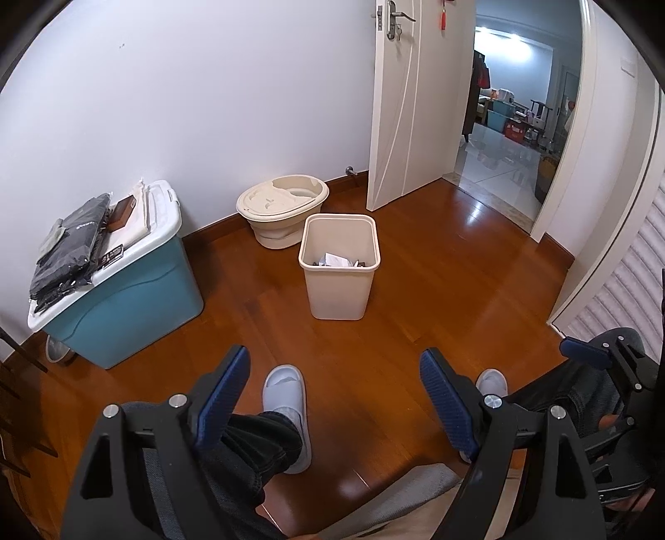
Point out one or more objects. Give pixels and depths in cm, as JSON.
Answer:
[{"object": "floor", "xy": [437, 298], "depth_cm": 88.0}, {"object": "bin", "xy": [338, 286], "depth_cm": 69.6}]

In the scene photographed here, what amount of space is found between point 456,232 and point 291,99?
996mm

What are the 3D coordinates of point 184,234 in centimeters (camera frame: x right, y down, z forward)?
(-64.7, -20.3, 100.6)

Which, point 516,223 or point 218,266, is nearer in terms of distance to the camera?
point 218,266

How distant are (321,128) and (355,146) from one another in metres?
0.26

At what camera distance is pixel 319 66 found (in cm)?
84.9

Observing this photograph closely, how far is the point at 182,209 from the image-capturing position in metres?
0.93

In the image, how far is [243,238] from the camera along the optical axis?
1127 millimetres

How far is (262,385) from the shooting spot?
26.47 inches

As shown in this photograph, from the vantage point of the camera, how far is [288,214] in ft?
2.96

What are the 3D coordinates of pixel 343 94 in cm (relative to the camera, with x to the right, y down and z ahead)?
(6.6, -89.8, 101.4)

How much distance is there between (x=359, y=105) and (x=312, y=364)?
1.23 metres

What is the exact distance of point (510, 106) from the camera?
2.81 meters

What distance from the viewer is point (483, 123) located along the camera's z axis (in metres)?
3.33

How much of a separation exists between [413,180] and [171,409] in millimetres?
1503

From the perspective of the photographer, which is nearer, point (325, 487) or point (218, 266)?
point (325, 487)

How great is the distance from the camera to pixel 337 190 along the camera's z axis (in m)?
1.37
